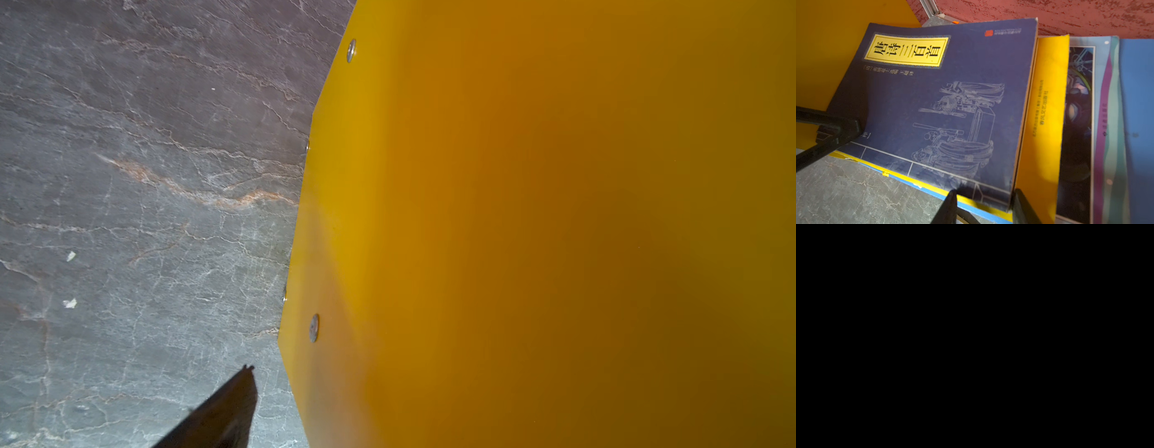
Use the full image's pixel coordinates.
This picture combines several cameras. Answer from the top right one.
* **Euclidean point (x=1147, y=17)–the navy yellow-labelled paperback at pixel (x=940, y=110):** 0.32 metres
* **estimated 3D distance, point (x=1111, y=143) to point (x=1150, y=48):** 0.11 metres
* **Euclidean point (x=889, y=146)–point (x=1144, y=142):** 0.20 metres
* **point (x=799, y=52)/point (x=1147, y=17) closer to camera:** point (x=799, y=52)
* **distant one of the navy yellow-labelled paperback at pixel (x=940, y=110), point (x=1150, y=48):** point (x=1150, y=48)
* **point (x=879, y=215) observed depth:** 0.31 metres
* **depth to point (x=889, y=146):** 0.12 metres
